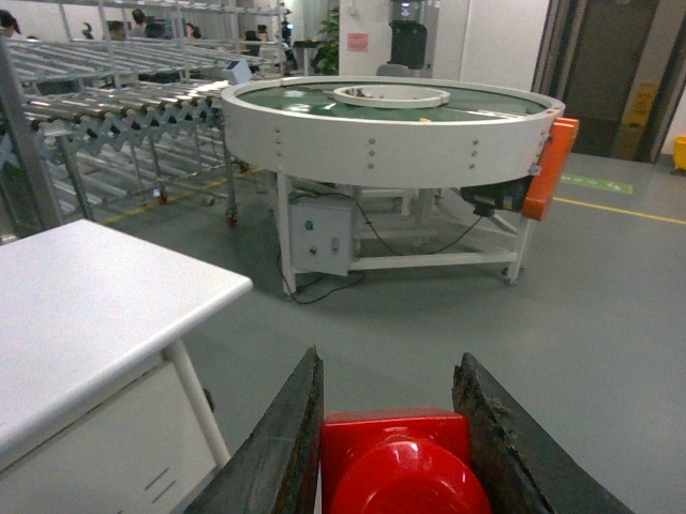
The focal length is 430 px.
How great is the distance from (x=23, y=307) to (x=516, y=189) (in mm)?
1755

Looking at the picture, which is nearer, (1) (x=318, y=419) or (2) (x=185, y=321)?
(1) (x=318, y=419)

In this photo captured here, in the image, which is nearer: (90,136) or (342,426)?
(342,426)

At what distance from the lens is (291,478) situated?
6.4cm

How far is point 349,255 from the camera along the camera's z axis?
1.872m

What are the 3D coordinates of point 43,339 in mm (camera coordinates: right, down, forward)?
(-407, 97, 573)

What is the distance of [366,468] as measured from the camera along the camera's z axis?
7.2 cm

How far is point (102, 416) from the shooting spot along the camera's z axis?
0.684m

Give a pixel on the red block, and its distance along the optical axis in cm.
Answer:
(397, 455), 7.2 cm

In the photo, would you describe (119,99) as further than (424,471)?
Yes

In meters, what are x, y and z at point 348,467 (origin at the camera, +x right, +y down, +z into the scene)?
(0.000, 0.035, 0.075)

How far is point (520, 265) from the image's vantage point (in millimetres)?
2151

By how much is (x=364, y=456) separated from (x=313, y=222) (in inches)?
68.82

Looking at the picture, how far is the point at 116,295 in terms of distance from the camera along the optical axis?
668 mm

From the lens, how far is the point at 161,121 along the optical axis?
212.7 centimetres

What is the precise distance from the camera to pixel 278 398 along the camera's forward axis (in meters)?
0.079

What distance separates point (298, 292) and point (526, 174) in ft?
3.759
